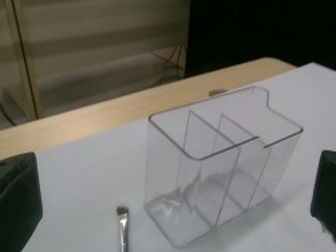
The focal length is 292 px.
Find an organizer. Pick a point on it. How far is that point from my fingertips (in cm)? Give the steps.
Where the fingertips would meet: at (172, 162), depth ≈ 11.4 cm
Organizer: at (222, 164), depth ≈ 20.2 cm
Forward = object depth − fingertip depth = 20.2 − 11.4 = 8.8 cm
Right of the fingertips ≈ 4.3 cm
Down from the fingertips ≈ 0.7 cm
Total distance = √(forward² + right² + down²) = √(8.8² + 4.3² + 0.7²) = 9.8 cm
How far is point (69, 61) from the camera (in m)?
1.48
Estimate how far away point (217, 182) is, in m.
0.21
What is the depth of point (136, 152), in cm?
34.7
